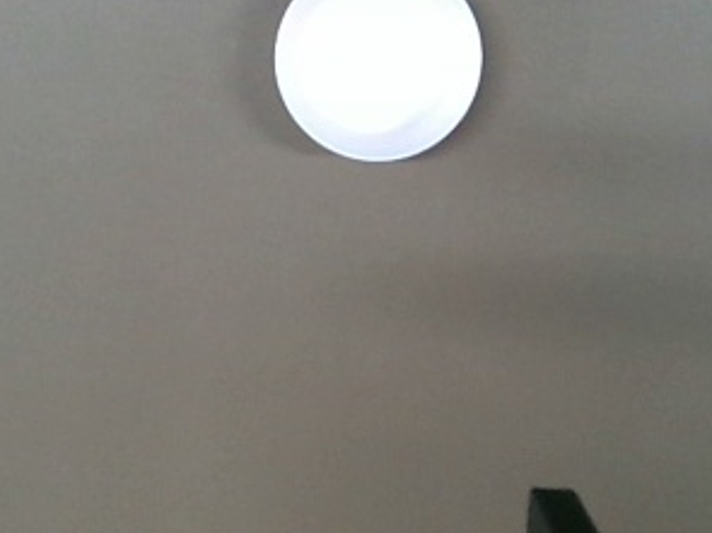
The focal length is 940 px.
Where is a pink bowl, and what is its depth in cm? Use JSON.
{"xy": [377, 59], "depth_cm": 58.3}
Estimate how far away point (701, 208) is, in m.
0.599
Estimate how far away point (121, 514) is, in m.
0.649
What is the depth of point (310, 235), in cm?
61.0
